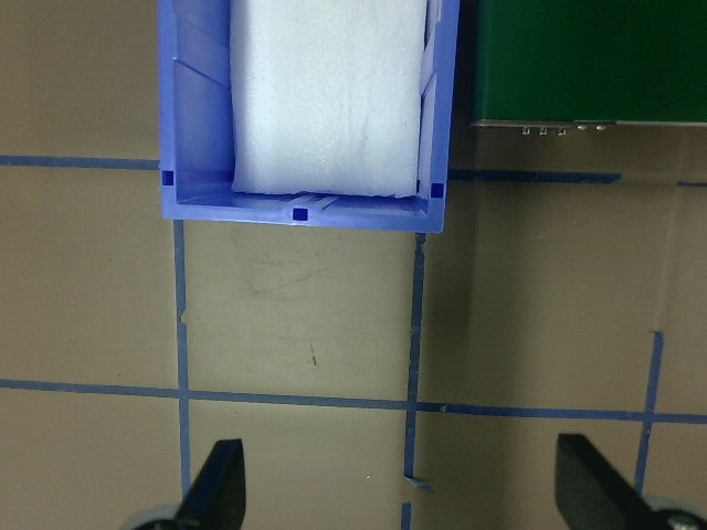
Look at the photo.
depth order point [419, 385] vs point [372, 85] - farther:
Point [419, 385].
straight-line distance point [604, 226] to point [278, 165]:
31.2 cm.
point [278, 165] range from camera:
45.7 cm.
point [322, 389] depth (from camera):
53.1 cm.
point [440, 380] depth from viewpoint:
52.3 cm.
point [446, 213] observed depth:
49.3 cm.
